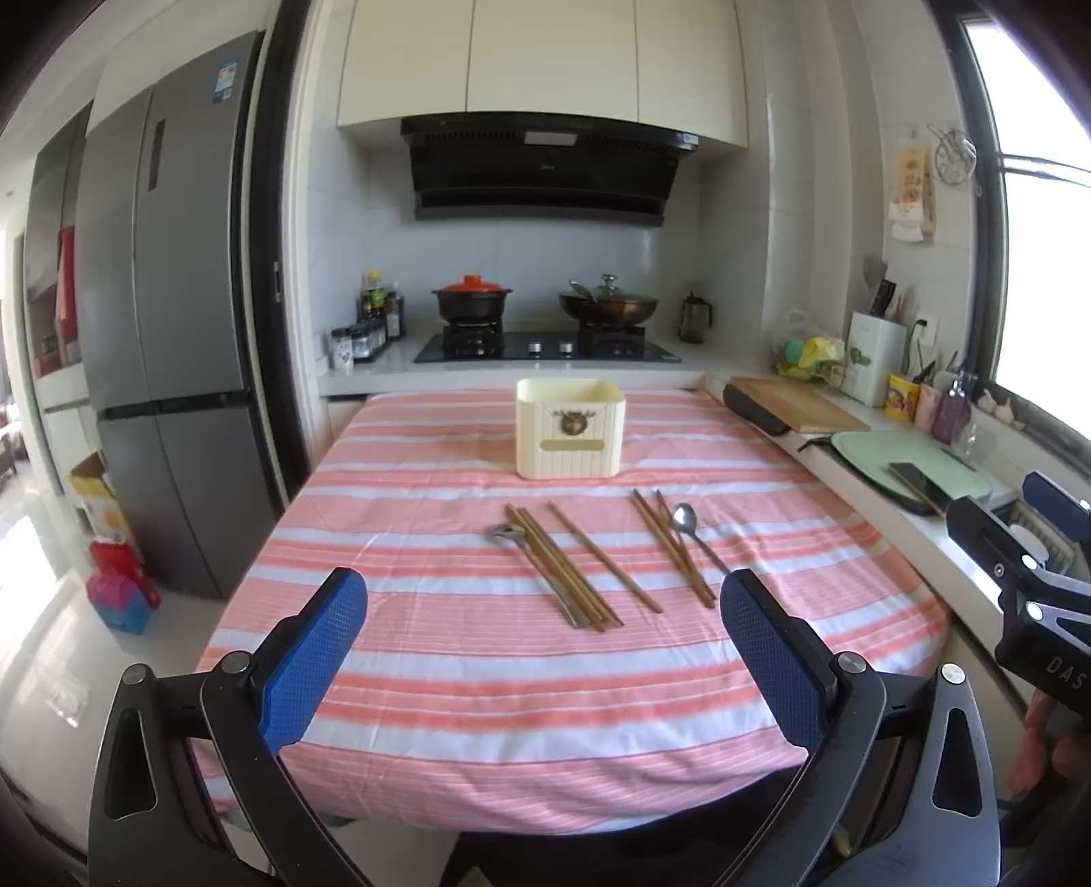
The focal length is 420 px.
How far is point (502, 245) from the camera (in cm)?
138.9
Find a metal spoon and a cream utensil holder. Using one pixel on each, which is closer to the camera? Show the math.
Metal spoon: at (505, 531), depth ≈ 51.9 cm
Cream utensil holder: at (570, 423), depth ≈ 60.1 cm
Comparison: 51.9 < 60.1
Closer to the camera: metal spoon
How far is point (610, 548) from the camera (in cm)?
49.1
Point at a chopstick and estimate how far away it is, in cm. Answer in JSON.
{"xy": [649, 602], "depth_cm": 40.6}
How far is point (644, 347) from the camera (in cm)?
126.8
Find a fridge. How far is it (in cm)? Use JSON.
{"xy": [187, 447], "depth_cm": 92.2}
